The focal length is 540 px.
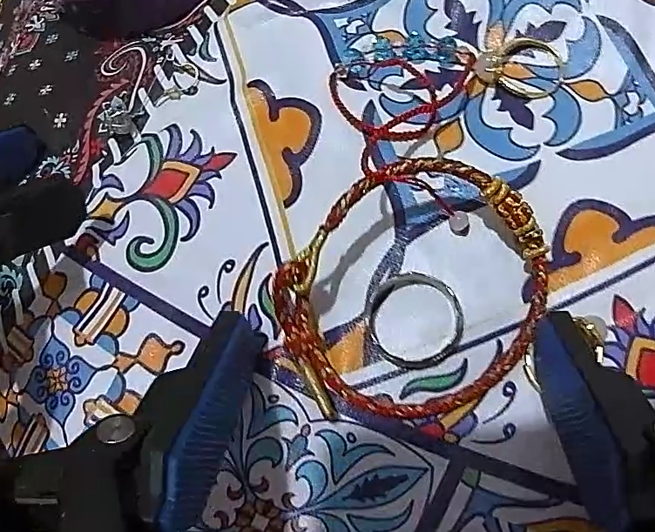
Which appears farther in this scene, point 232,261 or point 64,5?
point 64,5

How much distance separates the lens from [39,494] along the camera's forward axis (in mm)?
73

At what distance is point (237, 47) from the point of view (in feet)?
0.542

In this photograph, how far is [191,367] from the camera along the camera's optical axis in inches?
4.04

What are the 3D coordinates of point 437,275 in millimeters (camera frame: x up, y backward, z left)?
(-2, -126, -26)

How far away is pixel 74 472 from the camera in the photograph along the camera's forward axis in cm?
7.2

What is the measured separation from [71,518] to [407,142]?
0.117m

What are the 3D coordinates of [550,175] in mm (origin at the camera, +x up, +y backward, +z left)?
(22, -127, -56)

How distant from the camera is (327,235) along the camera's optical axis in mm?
136

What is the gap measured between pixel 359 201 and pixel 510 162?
4.0 centimetres

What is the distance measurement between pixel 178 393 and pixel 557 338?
74 mm

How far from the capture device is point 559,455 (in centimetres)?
10.6

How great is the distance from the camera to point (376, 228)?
0.438ft

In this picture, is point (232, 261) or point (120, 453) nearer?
point (120, 453)

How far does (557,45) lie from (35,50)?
0.686 feet

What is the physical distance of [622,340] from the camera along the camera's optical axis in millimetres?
110

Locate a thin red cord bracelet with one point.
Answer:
[384,90]

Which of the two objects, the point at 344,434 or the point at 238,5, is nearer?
the point at 344,434
